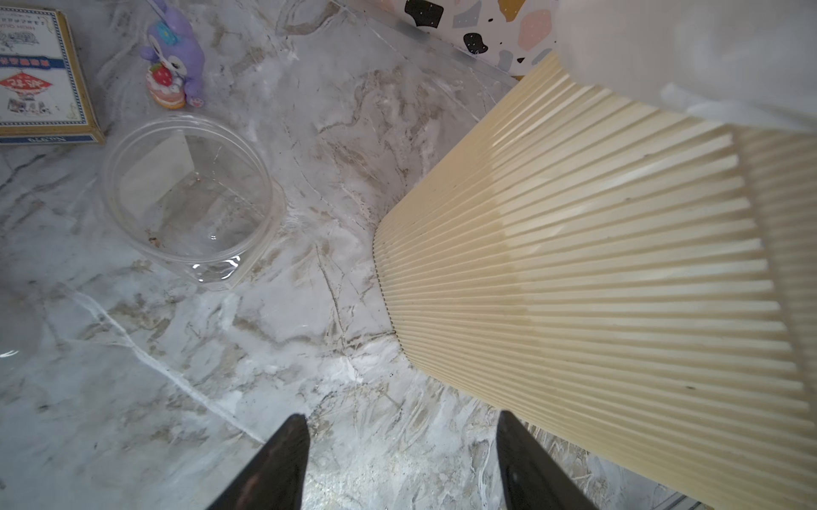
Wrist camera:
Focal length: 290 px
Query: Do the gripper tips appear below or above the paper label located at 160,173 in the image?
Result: Below
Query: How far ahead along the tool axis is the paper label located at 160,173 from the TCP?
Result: 19.1 centimetres
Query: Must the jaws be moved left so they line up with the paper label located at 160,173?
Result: Yes
